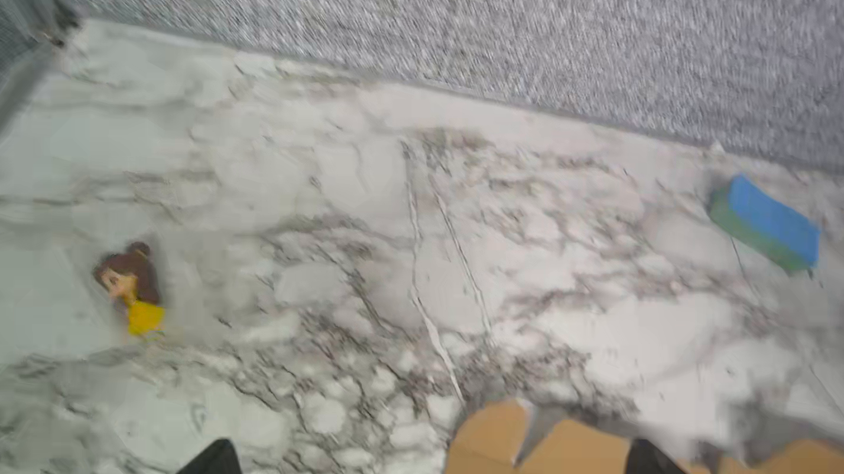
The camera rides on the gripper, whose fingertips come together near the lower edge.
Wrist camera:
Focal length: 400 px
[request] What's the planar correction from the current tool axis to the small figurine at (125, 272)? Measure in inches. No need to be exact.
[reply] Left: 8in / down: 2in.
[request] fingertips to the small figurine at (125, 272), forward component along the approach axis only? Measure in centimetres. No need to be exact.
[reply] 17cm.
